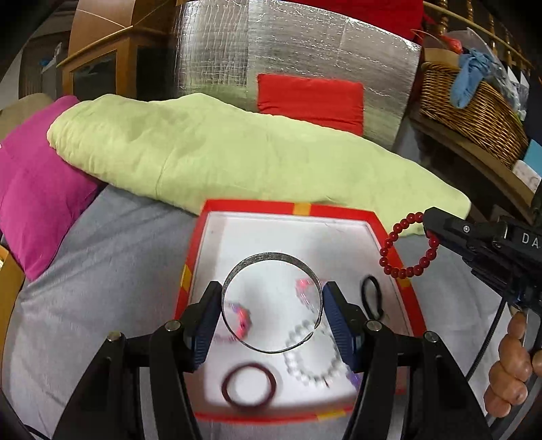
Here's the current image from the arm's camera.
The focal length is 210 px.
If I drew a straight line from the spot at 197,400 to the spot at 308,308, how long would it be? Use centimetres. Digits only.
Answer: 15.1
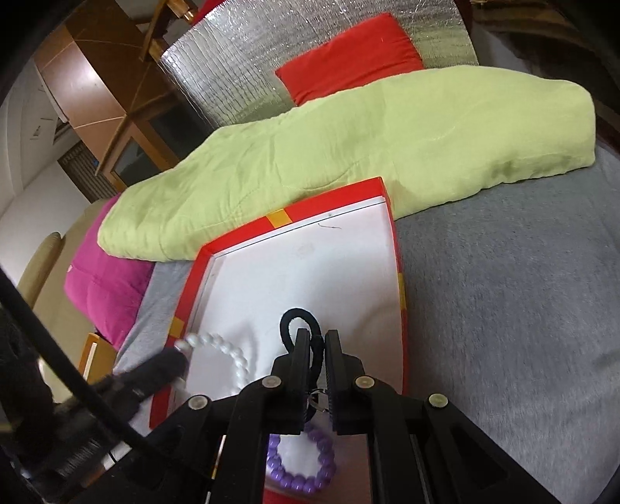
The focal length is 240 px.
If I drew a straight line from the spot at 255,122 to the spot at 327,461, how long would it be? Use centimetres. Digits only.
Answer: 64.9
